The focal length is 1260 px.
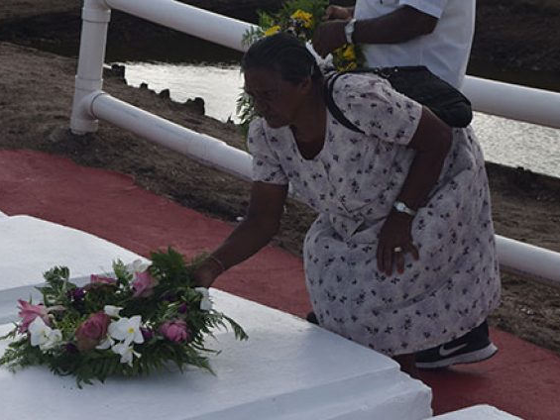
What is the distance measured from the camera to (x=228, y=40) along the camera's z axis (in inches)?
187

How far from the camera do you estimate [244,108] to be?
386 cm

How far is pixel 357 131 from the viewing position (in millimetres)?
2937

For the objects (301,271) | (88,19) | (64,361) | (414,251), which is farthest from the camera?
(88,19)

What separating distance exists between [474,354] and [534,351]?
0.44 m

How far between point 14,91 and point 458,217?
416cm

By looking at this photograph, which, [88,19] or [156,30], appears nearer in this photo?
[88,19]

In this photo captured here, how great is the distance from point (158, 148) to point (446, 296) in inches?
118

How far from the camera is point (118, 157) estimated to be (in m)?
5.66

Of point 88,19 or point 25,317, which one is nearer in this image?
point 25,317

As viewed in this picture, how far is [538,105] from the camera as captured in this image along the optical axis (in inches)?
152

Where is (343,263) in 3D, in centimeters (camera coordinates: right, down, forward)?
(16, 13, 310)

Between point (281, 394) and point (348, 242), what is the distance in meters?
0.78

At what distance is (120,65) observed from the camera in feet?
27.7

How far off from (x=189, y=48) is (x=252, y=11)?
2.12 metres

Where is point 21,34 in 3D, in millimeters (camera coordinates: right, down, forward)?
(-2166, -1474, 10496)

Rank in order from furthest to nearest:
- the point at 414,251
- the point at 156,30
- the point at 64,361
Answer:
the point at 156,30
the point at 414,251
the point at 64,361

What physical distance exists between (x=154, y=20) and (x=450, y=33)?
220 centimetres

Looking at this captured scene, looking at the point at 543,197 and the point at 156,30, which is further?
the point at 156,30

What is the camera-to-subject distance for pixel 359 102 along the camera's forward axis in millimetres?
2878

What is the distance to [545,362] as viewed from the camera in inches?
147

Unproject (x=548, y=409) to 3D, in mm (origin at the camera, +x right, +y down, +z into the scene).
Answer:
(720, 536, 3396)

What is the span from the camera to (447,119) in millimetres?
3074
